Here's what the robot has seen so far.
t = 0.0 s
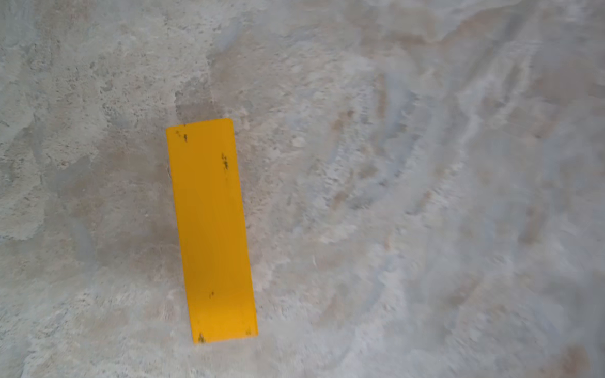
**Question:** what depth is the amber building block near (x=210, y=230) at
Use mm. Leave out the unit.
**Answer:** 141

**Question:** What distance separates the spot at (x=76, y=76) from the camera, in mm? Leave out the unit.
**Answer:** 147

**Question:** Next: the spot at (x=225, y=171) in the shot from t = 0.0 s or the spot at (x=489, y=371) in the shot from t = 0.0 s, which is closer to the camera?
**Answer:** spot at (x=225, y=171) in the shot from t = 0.0 s

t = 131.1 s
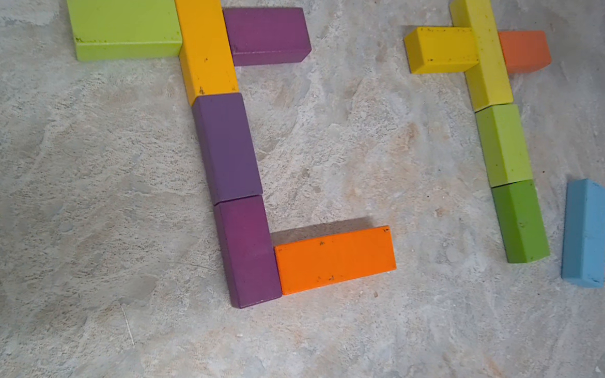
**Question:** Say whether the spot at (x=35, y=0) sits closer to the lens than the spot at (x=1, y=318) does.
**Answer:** no

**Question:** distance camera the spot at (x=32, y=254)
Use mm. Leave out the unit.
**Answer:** 146

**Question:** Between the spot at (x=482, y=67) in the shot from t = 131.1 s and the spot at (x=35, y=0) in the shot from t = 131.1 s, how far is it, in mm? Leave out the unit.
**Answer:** 321

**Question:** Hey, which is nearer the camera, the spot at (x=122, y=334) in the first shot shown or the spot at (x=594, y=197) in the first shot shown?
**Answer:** spot at (x=122, y=334) in the first shot shown

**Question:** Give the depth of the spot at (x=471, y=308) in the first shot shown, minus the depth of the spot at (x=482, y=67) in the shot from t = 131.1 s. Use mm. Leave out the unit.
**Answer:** -153

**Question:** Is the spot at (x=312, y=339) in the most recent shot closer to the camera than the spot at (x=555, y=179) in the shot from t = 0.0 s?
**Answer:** no

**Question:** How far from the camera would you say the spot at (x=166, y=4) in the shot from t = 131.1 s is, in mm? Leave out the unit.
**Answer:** 199

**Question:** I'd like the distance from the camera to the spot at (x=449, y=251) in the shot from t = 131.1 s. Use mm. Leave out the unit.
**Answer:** 295

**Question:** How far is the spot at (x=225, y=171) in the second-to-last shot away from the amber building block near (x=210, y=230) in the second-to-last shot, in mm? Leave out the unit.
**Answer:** 24

